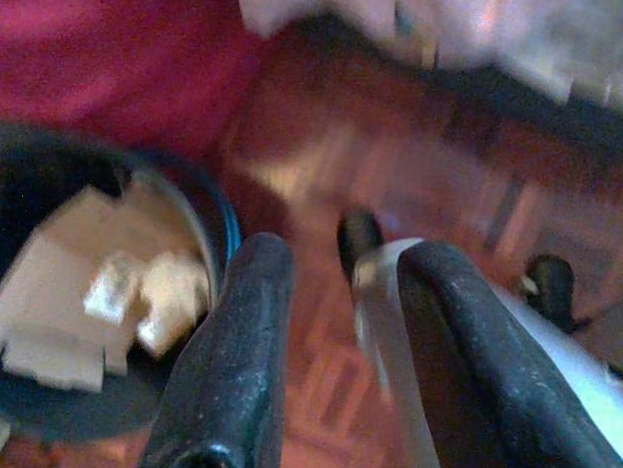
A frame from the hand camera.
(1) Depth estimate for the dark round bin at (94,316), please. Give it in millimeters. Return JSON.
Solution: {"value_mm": 470}
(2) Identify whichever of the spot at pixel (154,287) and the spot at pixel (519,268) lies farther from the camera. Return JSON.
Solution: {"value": "spot at pixel (519,268)"}
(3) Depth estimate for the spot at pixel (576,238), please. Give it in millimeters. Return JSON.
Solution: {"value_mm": 635}
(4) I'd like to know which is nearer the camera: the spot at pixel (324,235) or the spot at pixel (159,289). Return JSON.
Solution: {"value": "spot at pixel (159,289)"}
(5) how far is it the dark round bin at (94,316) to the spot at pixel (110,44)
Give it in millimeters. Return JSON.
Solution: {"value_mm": 297}
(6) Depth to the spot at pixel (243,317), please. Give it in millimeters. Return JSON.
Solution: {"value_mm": 66}
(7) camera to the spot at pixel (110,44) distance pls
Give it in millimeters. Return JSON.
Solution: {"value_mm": 351}
